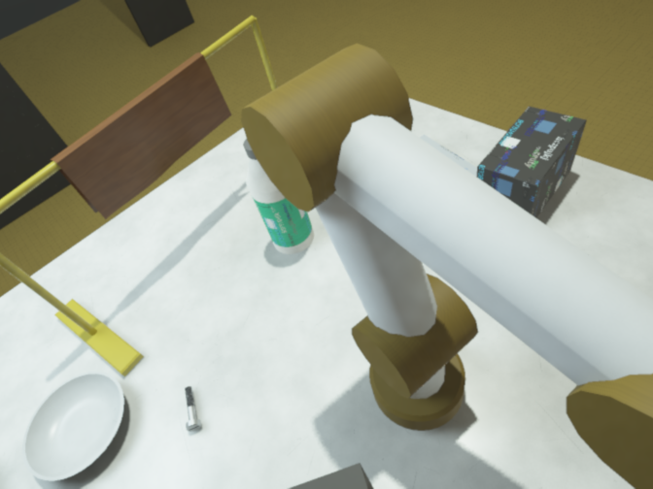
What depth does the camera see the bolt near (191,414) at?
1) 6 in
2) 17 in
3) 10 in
2

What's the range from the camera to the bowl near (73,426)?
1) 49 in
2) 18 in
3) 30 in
2

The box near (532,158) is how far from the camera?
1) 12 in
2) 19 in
2

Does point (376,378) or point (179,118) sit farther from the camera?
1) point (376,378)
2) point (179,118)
2

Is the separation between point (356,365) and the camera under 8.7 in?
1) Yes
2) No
2

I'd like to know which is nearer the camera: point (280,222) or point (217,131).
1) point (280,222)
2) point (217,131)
1

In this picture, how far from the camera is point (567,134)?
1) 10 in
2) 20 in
2

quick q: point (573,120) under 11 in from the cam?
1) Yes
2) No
2

